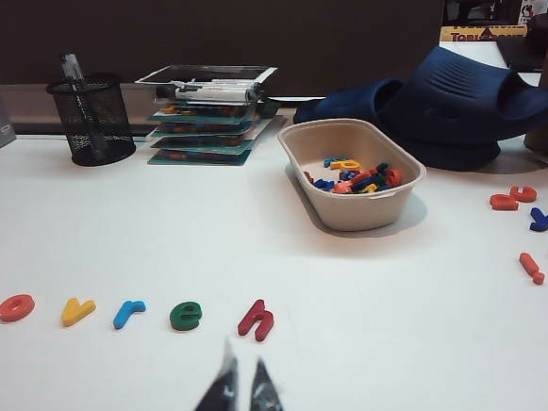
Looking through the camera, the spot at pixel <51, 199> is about 497 millimetres away.
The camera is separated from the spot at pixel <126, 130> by 592 millimetres.
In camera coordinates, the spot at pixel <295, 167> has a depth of 416 millimetres.
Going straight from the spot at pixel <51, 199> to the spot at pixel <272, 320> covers 330 millimetres.
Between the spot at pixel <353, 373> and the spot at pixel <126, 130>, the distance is 460 millimetres.
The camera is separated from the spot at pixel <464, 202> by 429 millimetres.
